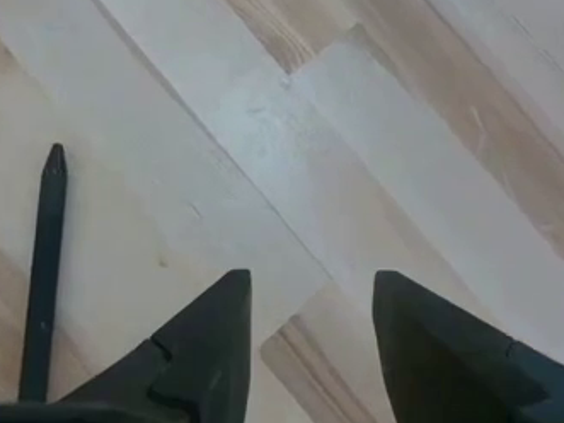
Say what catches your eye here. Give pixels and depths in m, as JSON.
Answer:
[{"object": "black pen", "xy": [43, 270], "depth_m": 0.212}]

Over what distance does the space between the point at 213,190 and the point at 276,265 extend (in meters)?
0.041

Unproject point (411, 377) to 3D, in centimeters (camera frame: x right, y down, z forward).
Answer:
(2.0, 2.6, 8.8)

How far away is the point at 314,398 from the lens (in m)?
0.228

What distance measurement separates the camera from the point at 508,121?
26.2 cm

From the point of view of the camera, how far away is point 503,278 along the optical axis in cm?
25.0

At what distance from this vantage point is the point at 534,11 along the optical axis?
0.274m

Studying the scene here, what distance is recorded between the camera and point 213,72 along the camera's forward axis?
24.0cm

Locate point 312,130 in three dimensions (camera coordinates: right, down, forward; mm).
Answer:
(13, -36, 244)

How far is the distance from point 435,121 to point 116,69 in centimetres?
14.4

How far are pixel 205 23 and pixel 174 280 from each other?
0.371 feet

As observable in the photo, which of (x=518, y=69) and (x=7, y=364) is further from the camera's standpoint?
(x=518, y=69)

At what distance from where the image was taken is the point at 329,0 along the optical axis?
255 mm

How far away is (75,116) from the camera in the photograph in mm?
226

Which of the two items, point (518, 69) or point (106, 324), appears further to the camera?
point (518, 69)

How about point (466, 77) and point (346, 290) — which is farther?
point (466, 77)

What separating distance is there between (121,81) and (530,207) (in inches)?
7.54

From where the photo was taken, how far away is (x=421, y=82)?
0.257 metres
